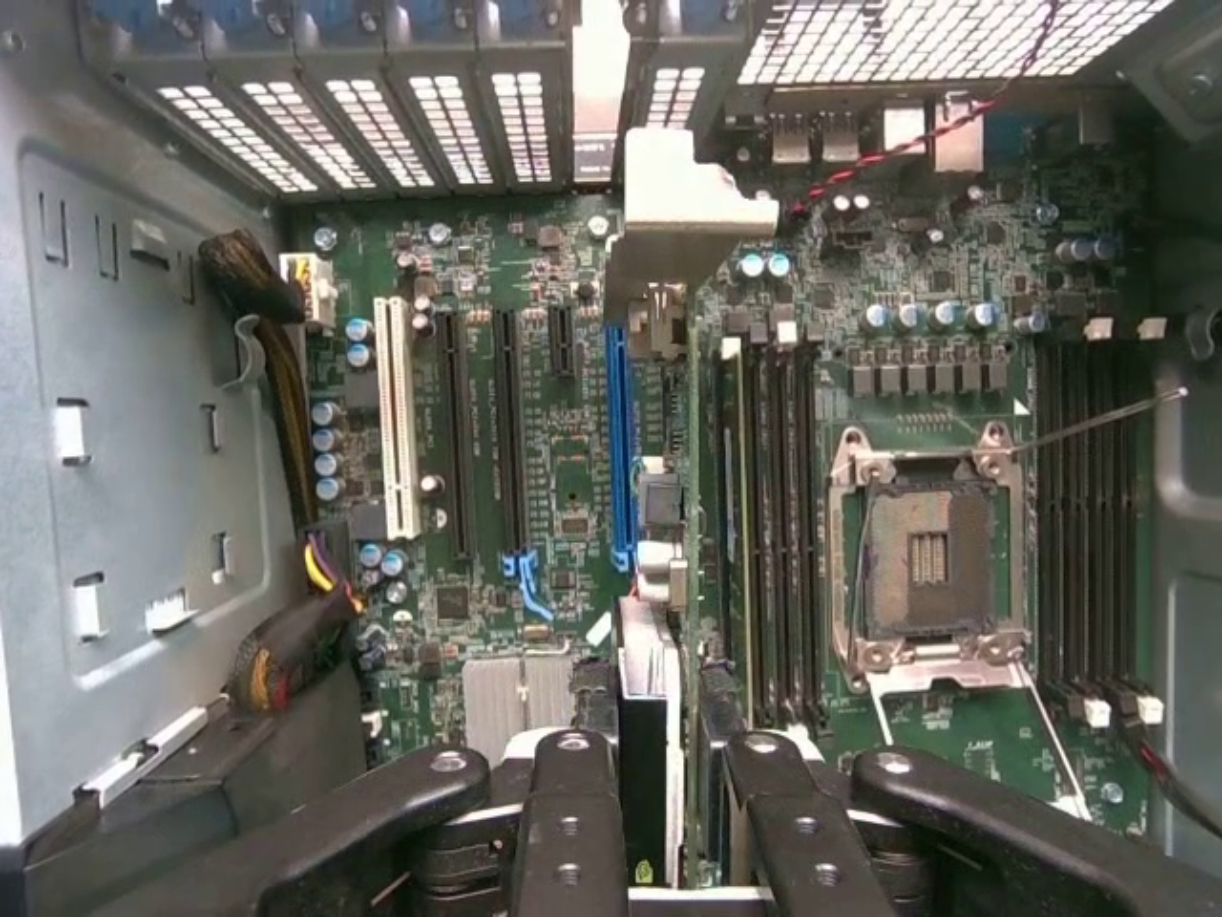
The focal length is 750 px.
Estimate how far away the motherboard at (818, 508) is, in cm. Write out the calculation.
Real size ≈ 30.7 cm
Opposite edges: (351, 540), (1148, 486)
Size in the image = √((1148 - 351)² + (540 - 486)²) = 799 px
Distance = focal length · real size / size in the image = 750 · 30.7 / 799 = 28.8 cm
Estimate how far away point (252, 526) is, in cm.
24.5
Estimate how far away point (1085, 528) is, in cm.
28.9
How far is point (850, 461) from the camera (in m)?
0.284
